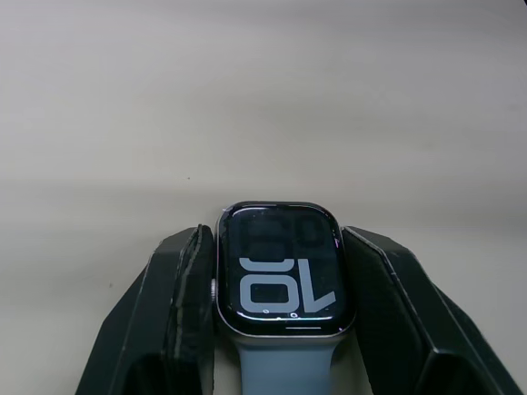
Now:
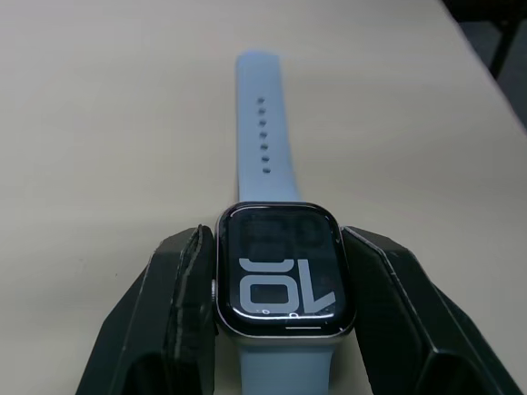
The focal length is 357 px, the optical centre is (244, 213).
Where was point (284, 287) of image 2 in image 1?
moved
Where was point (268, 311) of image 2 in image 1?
moved
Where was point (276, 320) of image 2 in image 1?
moved
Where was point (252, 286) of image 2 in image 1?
moved
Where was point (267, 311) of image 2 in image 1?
moved
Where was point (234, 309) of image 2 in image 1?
moved
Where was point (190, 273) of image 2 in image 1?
on the gripper
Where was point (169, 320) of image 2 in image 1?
on the gripper
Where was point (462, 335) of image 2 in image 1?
on the gripper
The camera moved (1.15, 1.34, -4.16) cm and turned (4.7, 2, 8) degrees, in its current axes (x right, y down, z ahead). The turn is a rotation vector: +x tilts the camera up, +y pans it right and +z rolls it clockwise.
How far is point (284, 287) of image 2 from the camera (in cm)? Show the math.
Same point in image 1: it moved, so can't triangulate
Depth by eye ≈ 8.5 cm
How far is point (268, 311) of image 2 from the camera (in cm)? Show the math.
Same point in image 1: it moved, so can't triangulate
Depth by eye ≈ 8.1 cm
